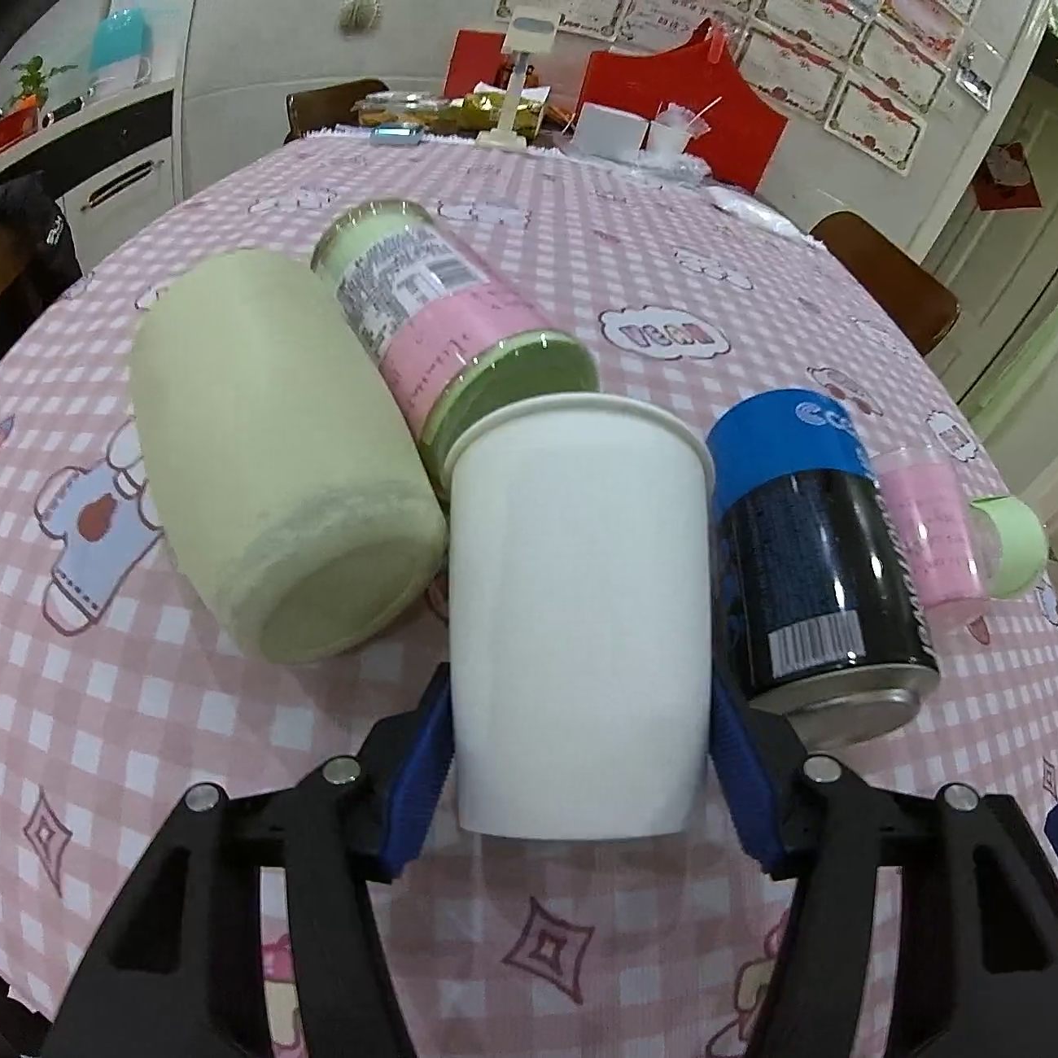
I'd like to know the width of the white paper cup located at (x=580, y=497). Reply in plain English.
Just about 0.056 metres.
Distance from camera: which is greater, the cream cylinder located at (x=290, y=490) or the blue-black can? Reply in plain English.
Farther: the blue-black can
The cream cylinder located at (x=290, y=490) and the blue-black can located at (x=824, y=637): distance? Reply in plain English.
I'd say 0.122 metres.
